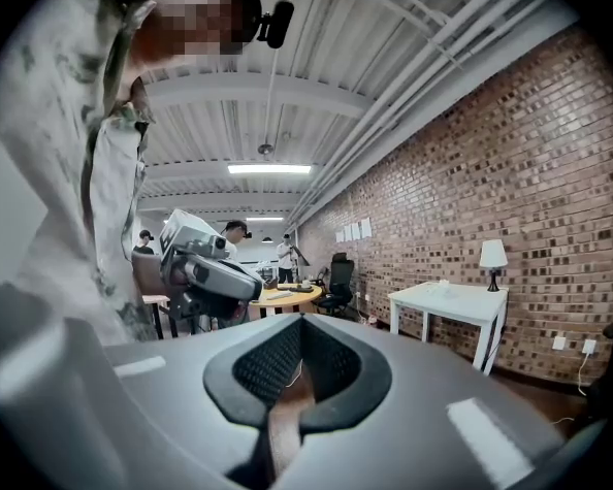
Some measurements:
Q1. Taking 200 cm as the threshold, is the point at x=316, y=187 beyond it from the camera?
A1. Yes.

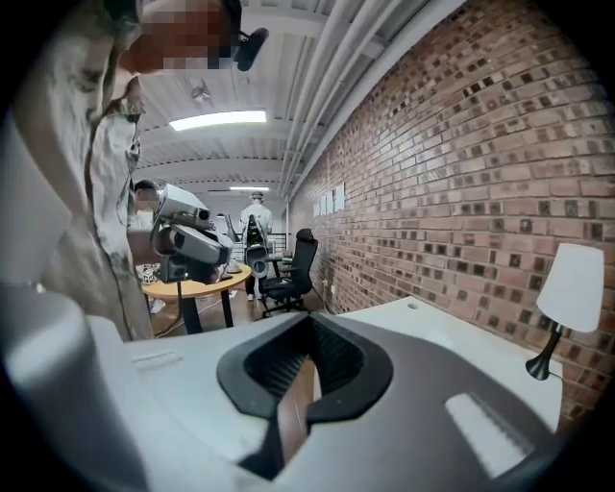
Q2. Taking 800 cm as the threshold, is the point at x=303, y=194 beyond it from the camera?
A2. No.

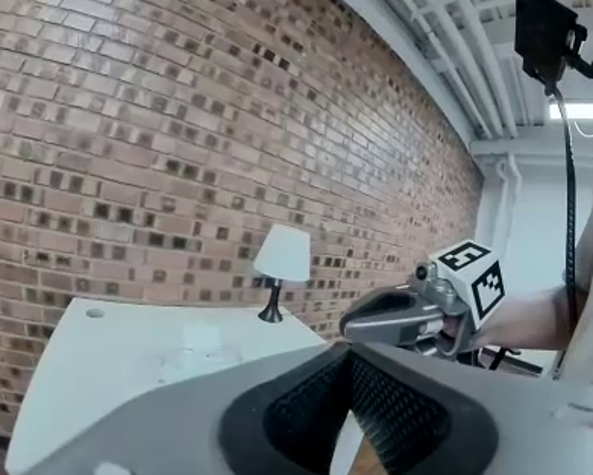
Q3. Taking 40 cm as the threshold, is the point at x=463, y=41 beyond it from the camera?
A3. Yes.

